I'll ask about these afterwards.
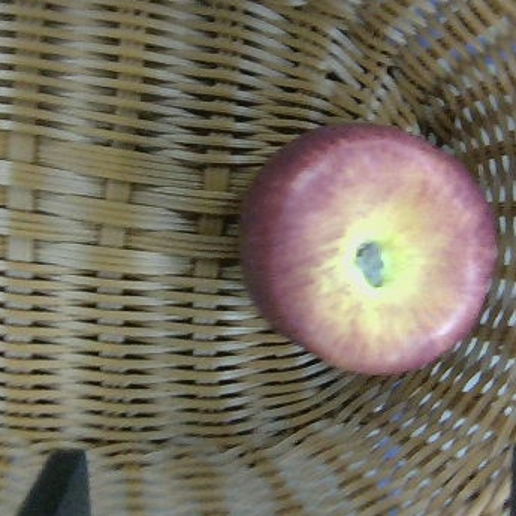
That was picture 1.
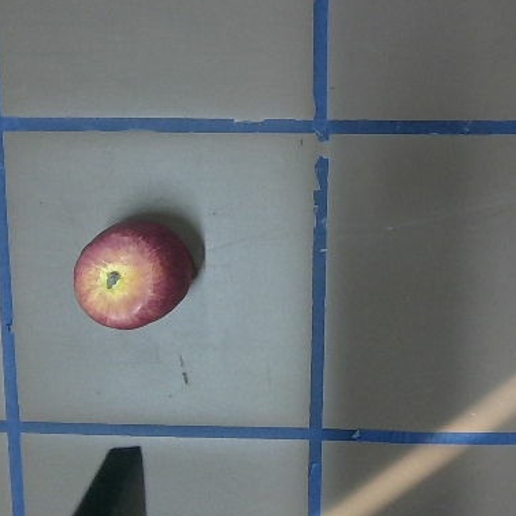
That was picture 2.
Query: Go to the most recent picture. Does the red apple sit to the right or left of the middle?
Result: left
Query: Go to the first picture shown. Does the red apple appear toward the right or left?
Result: right
